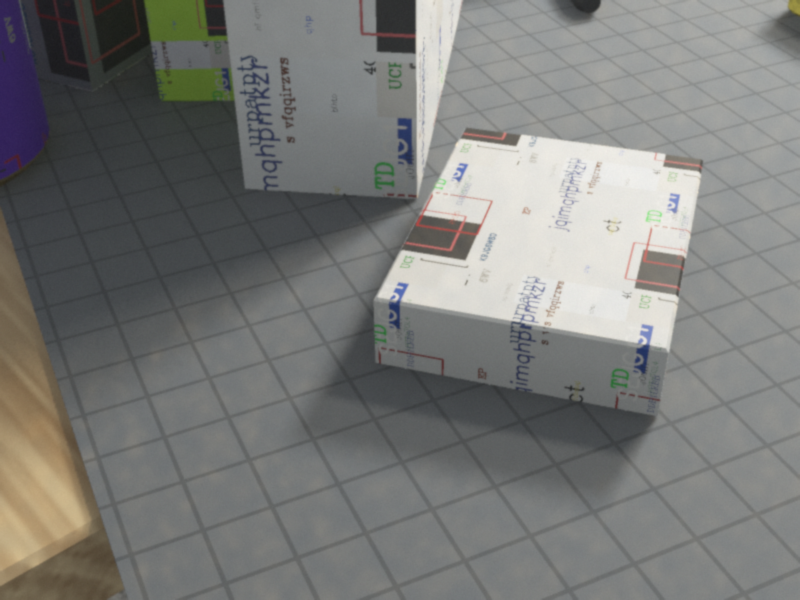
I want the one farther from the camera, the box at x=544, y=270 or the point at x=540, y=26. point at x=540, y=26
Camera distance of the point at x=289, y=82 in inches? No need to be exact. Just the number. 13
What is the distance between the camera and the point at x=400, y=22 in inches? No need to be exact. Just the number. 13
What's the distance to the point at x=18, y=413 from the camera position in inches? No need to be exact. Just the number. 11
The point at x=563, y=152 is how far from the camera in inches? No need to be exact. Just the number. 13
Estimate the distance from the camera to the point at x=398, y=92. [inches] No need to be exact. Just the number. 13
